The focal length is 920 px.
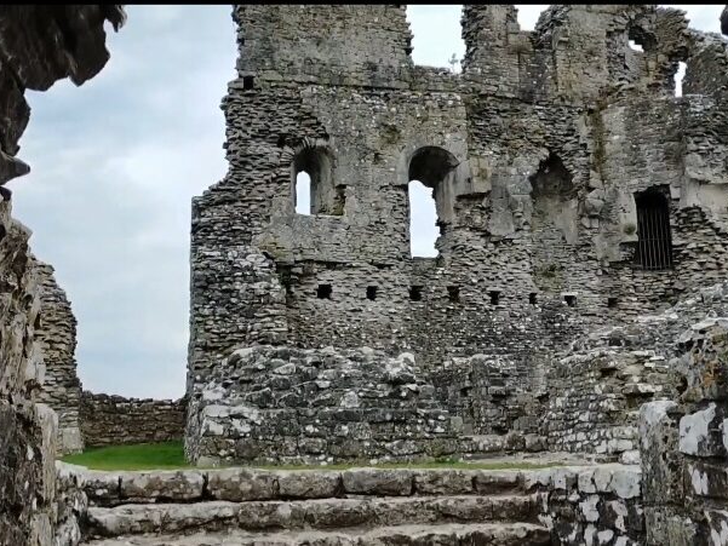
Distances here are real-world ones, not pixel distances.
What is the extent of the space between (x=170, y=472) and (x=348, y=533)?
145cm

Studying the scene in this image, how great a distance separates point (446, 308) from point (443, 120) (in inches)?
176

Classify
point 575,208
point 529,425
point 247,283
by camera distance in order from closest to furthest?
point 529,425
point 247,283
point 575,208

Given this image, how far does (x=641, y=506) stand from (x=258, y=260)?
47.1 ft

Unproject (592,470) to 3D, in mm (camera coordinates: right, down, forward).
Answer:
(1452, 1252, 5782)

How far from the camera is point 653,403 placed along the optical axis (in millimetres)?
4964

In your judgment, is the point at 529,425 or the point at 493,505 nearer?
the point at 493,505

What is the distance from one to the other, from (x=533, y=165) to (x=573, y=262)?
2.50m

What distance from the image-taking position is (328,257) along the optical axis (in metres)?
19.9

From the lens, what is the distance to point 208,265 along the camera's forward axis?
1871 cm

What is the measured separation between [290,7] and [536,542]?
56.9ft

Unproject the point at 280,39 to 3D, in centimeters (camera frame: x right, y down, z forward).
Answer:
(-187, -524, 2071)

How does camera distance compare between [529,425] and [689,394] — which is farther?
[529,425]

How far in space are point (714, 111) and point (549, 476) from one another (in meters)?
16.8

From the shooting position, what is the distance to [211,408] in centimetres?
1006

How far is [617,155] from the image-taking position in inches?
858

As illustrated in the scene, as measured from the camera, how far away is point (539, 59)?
22.9 meters

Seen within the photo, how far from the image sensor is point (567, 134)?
22.3 metres

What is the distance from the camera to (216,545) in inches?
238

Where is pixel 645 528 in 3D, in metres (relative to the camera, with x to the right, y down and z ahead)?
(1.53, 1.39, 4.94)

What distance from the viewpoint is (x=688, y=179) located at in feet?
68.4

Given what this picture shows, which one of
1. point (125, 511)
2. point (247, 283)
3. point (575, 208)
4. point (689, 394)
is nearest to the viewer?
point (689, 394)

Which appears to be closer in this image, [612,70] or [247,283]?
[247,283]
